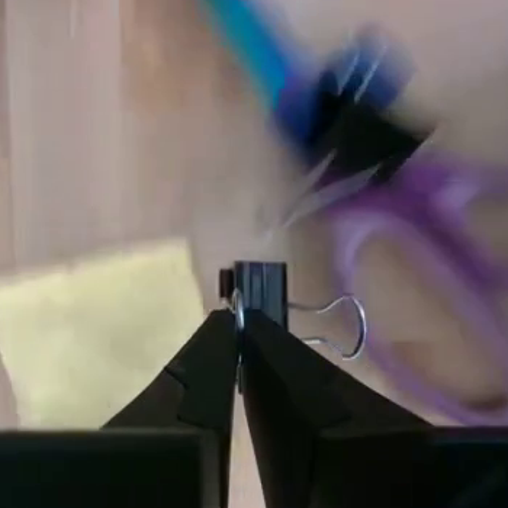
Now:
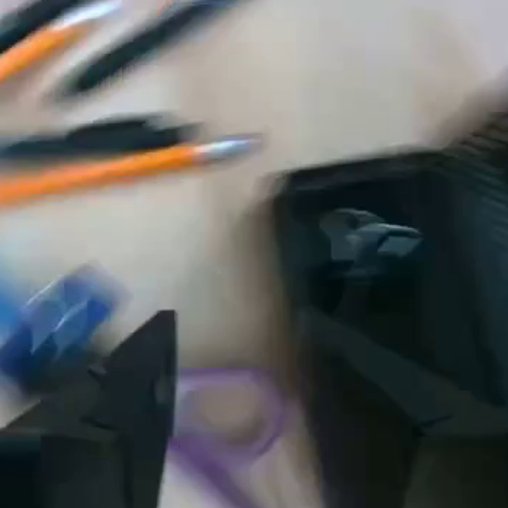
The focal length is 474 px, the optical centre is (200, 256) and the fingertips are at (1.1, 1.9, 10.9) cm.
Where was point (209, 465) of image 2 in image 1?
[480, 278]
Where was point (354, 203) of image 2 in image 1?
out of view
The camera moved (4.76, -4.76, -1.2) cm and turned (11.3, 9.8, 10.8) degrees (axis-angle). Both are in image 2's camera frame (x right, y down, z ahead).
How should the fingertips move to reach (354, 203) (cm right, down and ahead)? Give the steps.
In image 1: out of view, so can't triangulate
Depth: about 16.6 cm
Right of the camera = (x - centre x) * depth / focal length = (354 - 200) * 16.6 / 474 = 5.4 cm
Down from the camera = (y - centre y) * depth / focal length = (203 - 256) * 16.6 / 474 = -1.9 cm
From the fingertips = (right, down, depth) - fingertips = (5.4, -1.9, 16.6) - (1.1, 1.9, 10.9) = (4.3, -3.8, 5.7) cm
Between the fingers? no
